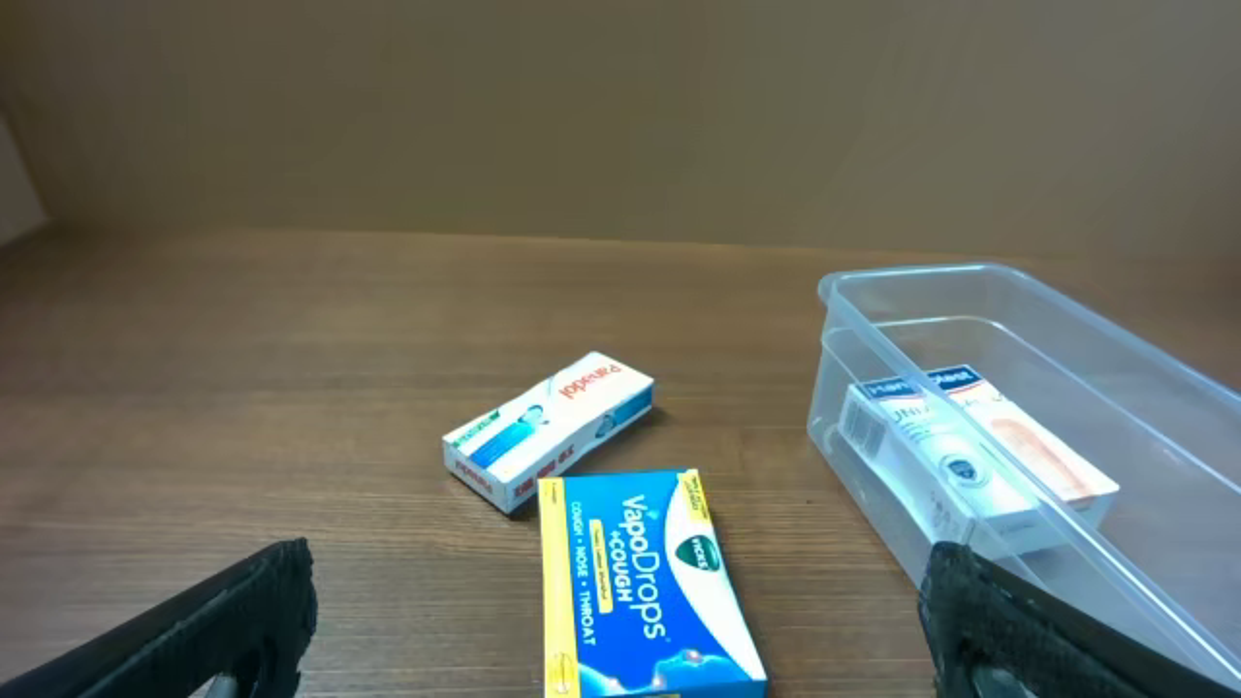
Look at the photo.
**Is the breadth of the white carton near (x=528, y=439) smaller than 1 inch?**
No.

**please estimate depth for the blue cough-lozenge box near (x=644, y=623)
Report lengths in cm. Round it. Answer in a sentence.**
Looking through the camera, the blue cough-lozenge box near (x=644, y=623) is about 24 centimeters away.

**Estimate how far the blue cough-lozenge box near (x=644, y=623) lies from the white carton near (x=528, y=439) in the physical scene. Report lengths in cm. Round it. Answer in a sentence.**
The segment joining the white carton near (x=528, y=439) and the blue cough-lozenge box near (x=644, y=623) has a length of 12 centimeters.

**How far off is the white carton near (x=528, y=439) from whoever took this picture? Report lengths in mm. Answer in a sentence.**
Along the camera's viewing axis, the white carton near (x=528, y=439) is 328 millimeters out.

